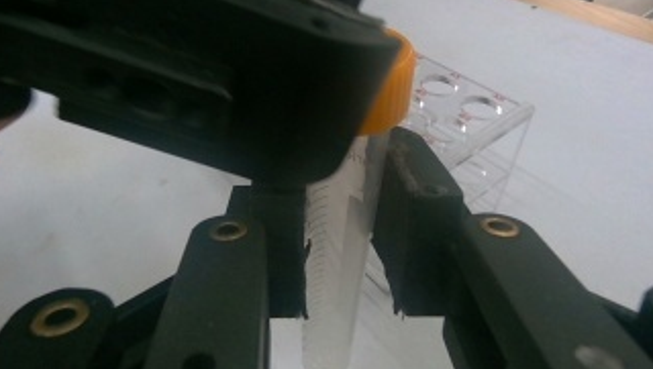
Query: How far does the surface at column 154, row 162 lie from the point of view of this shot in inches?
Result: approximately 11.0in
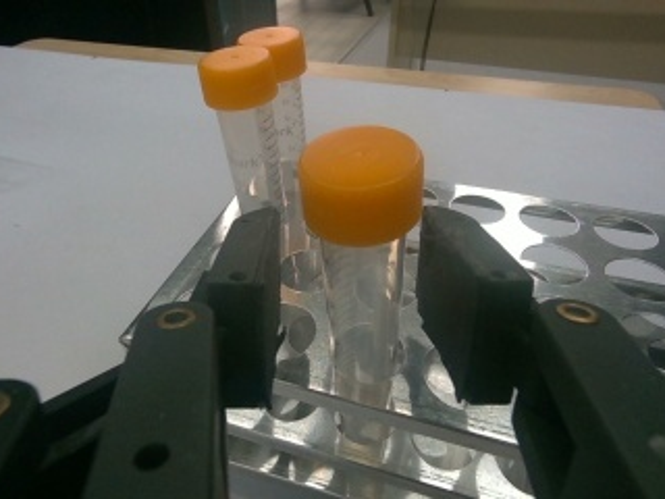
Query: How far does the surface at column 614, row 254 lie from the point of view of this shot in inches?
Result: approximately 5.6in
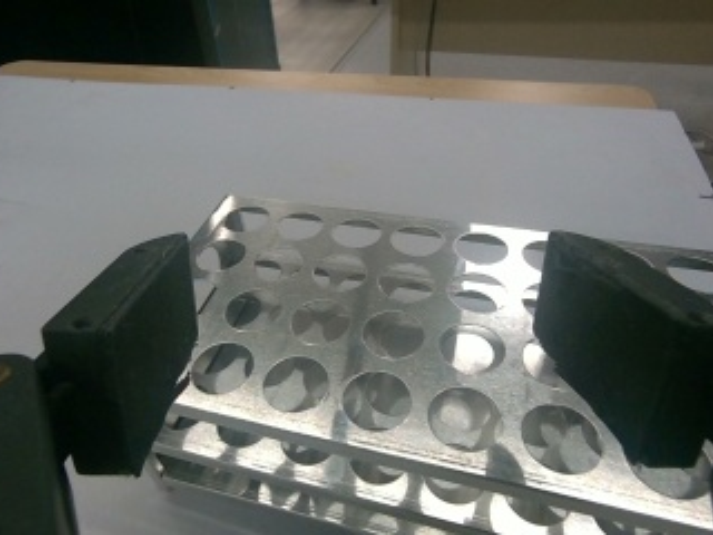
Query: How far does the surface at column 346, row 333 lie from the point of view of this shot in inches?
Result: approximately 5.9in
